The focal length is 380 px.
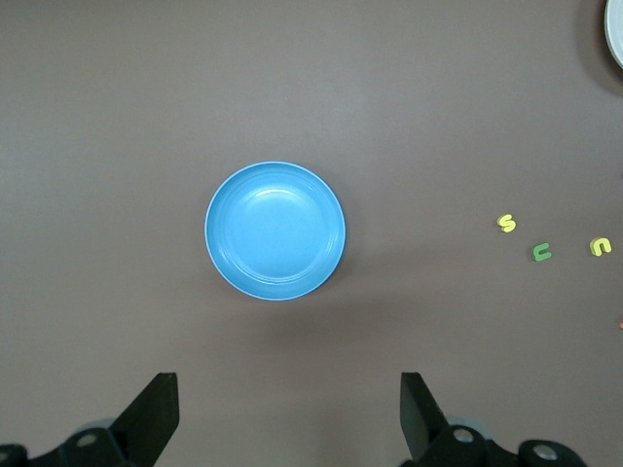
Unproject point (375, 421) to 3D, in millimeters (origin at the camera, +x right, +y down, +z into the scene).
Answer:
(96, 293, 596)

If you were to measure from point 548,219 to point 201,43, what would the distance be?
55.3cm

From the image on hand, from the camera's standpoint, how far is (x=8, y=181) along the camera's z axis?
1.810 feet

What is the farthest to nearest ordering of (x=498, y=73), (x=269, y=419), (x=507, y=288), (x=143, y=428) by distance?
(x=269, y=419) > (x=507, y=288) > (x=498, y=73) > (x=143, y=428)

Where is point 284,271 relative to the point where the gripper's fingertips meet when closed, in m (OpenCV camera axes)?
(-0.033, -0.012, 0.390)

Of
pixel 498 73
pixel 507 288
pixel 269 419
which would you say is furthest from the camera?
pixel 269 419

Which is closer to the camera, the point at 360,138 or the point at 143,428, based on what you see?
the point at 143,428

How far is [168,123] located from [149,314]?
0.948 ft

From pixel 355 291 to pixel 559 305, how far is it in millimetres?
307

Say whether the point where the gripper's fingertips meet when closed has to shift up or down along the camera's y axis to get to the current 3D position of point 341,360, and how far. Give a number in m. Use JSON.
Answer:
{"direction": "down", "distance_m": 0.127}

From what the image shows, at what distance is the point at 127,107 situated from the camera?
20.97 inches

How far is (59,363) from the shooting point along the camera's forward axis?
59.3cm

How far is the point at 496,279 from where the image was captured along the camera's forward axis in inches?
21.99

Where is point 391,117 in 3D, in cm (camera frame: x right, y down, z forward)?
(10.8, -16.9, 52.7)

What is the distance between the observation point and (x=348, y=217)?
549 millimetres

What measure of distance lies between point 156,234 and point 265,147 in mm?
208

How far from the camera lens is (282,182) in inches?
21.14

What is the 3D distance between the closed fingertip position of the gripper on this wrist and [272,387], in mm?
465

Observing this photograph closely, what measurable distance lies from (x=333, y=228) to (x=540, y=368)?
390mm

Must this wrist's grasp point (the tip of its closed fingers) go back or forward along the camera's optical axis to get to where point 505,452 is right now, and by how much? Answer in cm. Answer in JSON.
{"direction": "back", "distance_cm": 6.0}

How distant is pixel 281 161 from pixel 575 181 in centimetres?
42.1

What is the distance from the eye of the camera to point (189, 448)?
0.610 metres

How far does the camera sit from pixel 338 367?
1.915 feet

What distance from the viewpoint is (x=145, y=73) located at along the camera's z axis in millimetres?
525

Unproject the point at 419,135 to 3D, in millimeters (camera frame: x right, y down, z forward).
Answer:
(147, -144, 530)

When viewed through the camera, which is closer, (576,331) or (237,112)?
(237,112)
